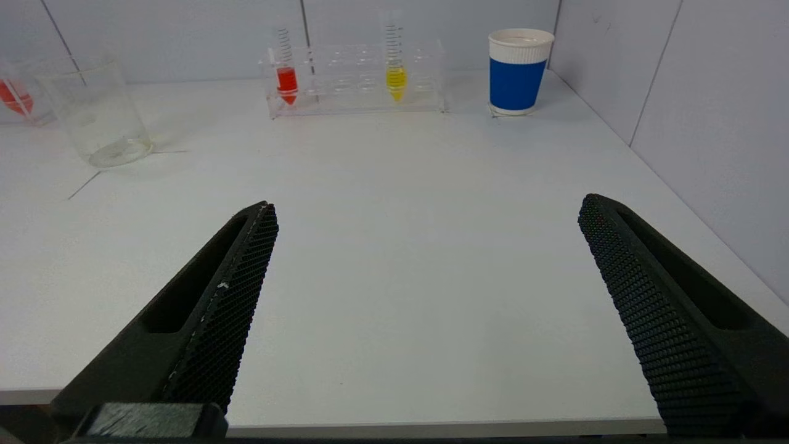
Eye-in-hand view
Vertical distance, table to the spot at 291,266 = 0 millimetres
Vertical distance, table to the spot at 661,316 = 147 millimetres
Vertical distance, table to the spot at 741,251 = 0 millimetres
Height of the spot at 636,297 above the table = 143 millimetres
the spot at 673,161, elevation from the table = 21 millimetres
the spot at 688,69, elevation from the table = 97 millimetres
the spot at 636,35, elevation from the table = 102 millimetres
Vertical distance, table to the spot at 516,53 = 80 millimetres
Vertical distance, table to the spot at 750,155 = 66 millimetres
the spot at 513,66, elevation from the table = 66 millimetres
